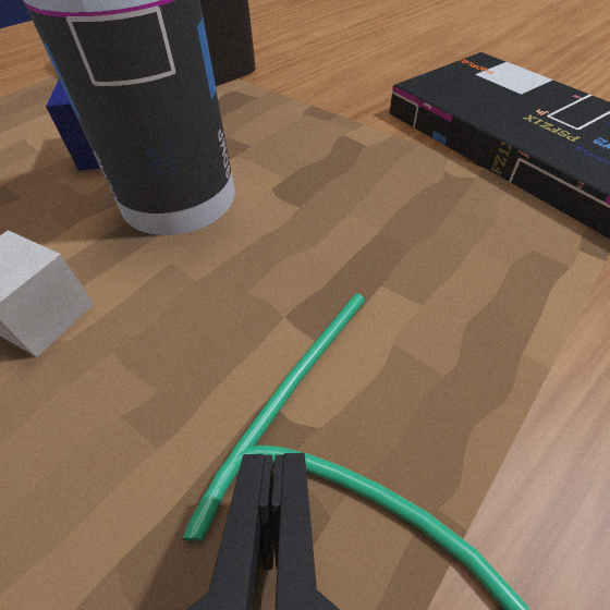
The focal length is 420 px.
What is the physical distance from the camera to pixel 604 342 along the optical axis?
0.589 feet

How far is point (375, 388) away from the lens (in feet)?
0.552

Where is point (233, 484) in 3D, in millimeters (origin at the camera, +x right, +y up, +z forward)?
(-25, -63, 146)

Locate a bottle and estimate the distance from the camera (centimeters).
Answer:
(144, 105), 17.5 centimeters

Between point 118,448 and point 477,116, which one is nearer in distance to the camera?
point 118,448

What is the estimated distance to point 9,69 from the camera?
0.376 metres

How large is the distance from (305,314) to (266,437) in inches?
2.36

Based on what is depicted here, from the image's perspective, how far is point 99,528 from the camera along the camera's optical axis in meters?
0.138

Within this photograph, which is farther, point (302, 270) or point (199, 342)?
point (302, 270)

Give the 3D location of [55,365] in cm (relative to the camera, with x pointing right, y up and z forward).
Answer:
(-10.7, -2.6, 17.9)

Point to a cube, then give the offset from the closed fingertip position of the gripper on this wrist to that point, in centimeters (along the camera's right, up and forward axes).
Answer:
(36, 294), offset (-10.1, 5.7, 4.8)

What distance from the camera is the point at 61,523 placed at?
0.459ft

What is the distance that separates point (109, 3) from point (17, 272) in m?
0.106

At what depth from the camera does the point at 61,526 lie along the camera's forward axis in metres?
0.139

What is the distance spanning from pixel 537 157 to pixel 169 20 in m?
0.196

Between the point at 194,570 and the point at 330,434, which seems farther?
the point at 330,434

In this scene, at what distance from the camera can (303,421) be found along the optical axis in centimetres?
16.0

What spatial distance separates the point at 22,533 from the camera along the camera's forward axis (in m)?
0.138

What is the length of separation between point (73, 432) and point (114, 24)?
153 mm

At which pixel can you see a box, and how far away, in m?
(517, 131), 0.248 m
